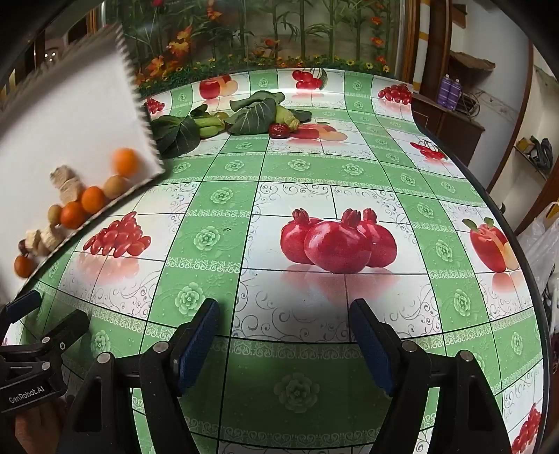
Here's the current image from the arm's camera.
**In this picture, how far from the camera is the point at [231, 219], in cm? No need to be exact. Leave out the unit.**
17

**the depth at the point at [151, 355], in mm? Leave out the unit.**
63

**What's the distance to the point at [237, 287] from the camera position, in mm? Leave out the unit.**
131

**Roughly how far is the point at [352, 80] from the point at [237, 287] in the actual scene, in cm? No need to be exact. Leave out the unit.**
45

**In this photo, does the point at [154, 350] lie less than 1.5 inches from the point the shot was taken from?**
No.

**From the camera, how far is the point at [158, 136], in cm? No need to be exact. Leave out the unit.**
24

